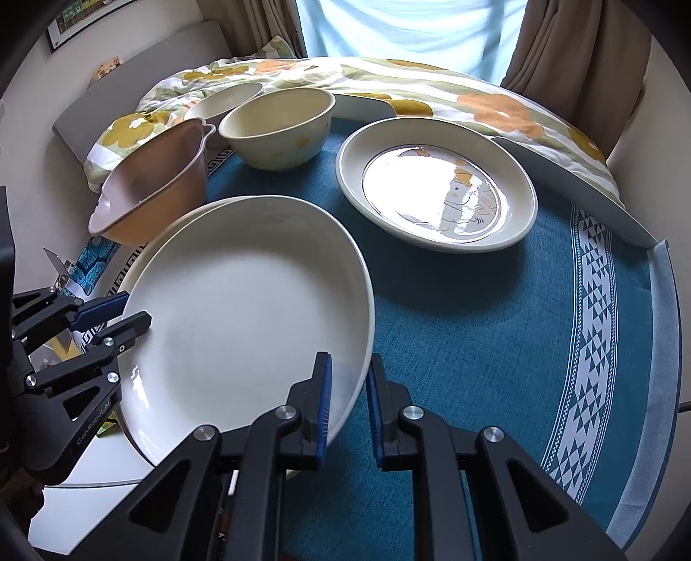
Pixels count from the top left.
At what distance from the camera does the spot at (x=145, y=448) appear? around 10.1 cm
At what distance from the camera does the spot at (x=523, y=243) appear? around 18.7 cm
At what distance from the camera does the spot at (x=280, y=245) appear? around 16.9 cm
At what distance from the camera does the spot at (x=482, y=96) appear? around 59.3 cm
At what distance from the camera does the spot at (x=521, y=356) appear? around 15.1 cm
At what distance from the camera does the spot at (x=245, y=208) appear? around 16.7 cm
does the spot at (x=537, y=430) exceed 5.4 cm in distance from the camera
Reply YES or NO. YES
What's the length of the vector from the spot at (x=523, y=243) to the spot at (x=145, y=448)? around 31.0 cm
